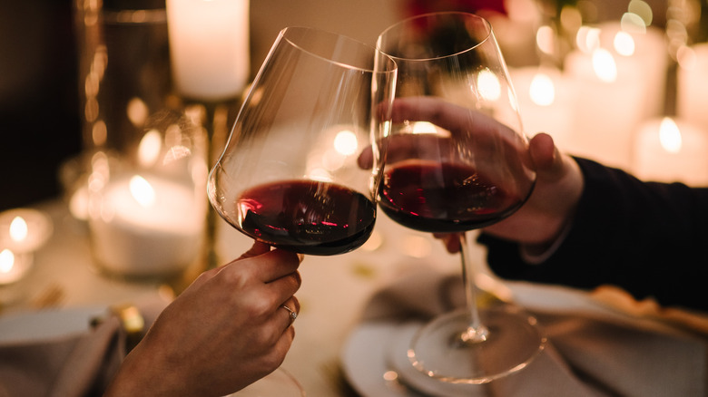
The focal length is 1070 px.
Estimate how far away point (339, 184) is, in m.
0.608
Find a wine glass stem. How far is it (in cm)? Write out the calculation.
Location: (470, 294)
Edge pixels: (462, 233), (476, 343)
Apparent span = √((476 − 462)² + (343 − 233)²) = 111 px
Real span ≈ 7.2 cm
Depth = focal length × real span ÷ apparent span = 1070 × 7.2 ÷ 111 = 69.4 cm
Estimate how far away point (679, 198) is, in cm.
76.1
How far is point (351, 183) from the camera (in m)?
0.606
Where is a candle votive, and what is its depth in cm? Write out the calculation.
Location: (151, 202)
Edge pixels: (127, 276), (178, 115)
Apparent span = √((178 − 127)² + (276 − 115)²) = 169 px
Real span ≈ 13.3 cm
Depth = focal length × real span ÷ apparent span = 1070 × 13.3 ÷ 169 = 84.2 cm
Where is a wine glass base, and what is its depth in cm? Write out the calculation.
Location: (482, 354)
Edge pixels: (408, 354), (544, 336)
Apparent span = √((544 − 408)² + (354 − 336)²) = 137 px
Real span ≈ 8.8 cm
Depth = focal length × real span ÷ apparent span = 1070 × 8.8 ÷ 137 = 68.7 cm
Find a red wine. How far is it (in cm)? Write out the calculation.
Location: (442, 198)
Edge pixels: (380, 190), (520, 205)
Apparent span = √((520 − 380)² + (205 − 190)²) = 141 px
Real span ≈ 8.5 cm
Depth = focal length × real span ÷ apparent span = 1070 × 8.5 ÷ 141 = 64.5 cm
